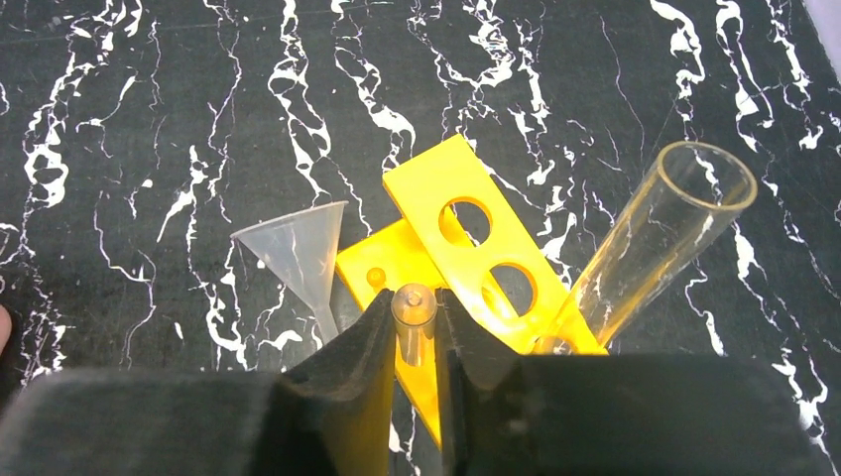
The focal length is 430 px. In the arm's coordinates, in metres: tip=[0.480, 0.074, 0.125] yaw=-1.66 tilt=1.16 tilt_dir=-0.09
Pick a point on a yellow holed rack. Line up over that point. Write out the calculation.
Yellow holed rack: at (395, 263)
Where the gripper would land: (403, 323)
Gap right in the picture ≈ -0.005 m
Gap up in the picture ≈ 0.032 m
Picture right, in the arm's axes = (cos(yaw), sin(yaw)) = (cos(-1.66), sin(-1.66)) = (-0.089, -0.996)
Picture up, in the arm's axes = (-sin(yaw), cos(yaw)) = (0.996, -0.089)
Move = gap right * picture right + gap up * picture up = -0.005 * (-0.089, -0.996) + 0.032 * (0.996, -0.089) = (0.032, 0.002) m
Target = tip + move = (0.480, 0.074) + (0.032, 0.002) = (0.512, 0.076) m
Distance to move = sqrt(0.032^2 + 0.002^2) = 0.032 m
Already lined up (within 0.02 m)? 0.032 >= 0.02, so no
